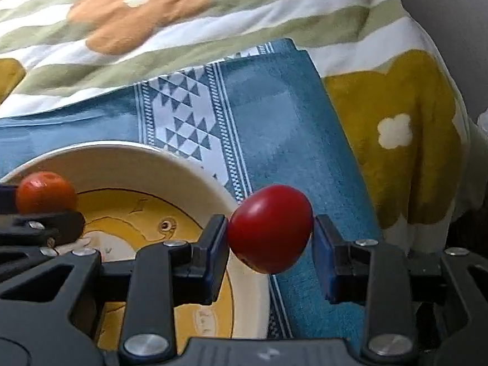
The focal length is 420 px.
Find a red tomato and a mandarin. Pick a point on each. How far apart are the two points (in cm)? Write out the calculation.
Red tomato: at (271, 228), depth ≈ 13.3 cm
Mandarin: at (45, 192), depth ≈ 19.9 cm
Gap across the image ≈ 12.0 cm
Depth gap = 19.9 - 13.3 = 6.6 cm
Total distance = √(gap across the image² + depth gap²) = √(12.0² + 6.6²) = 13.7 cm
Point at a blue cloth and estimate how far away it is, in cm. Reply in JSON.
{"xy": [289, 96], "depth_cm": 31.1}
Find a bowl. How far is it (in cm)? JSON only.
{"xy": [128, 155], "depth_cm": 25.0}
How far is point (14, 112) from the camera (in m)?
0.588
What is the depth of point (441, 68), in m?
0.607
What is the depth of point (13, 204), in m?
0.200
